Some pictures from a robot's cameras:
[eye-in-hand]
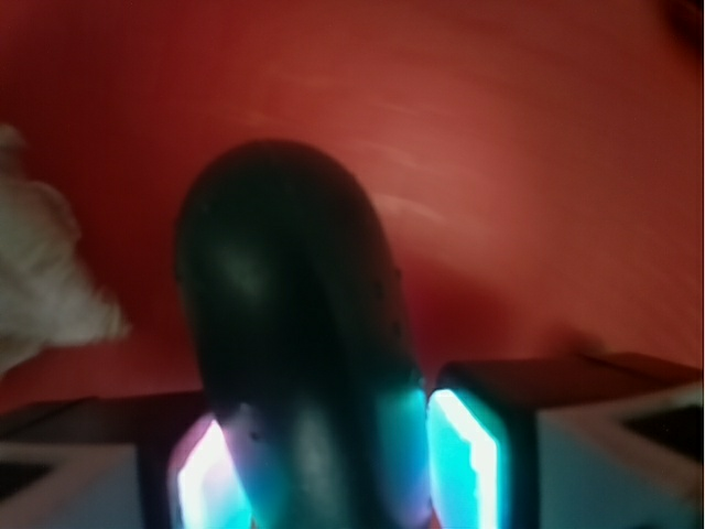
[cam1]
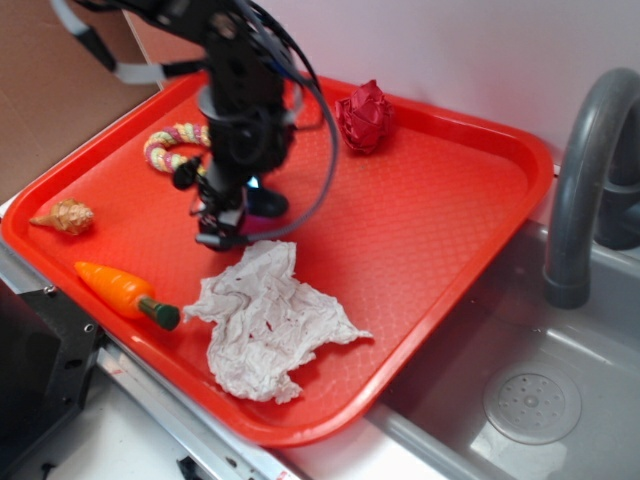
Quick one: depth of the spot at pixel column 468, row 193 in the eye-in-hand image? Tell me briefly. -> Around 72 mm.
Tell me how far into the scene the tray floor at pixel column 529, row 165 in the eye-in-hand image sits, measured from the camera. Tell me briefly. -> Around 72 mm.
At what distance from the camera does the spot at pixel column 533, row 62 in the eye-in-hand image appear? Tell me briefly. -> About 66 mm from the camera.
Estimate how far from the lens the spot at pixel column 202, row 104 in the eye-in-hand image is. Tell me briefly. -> Looks like 65 mm.
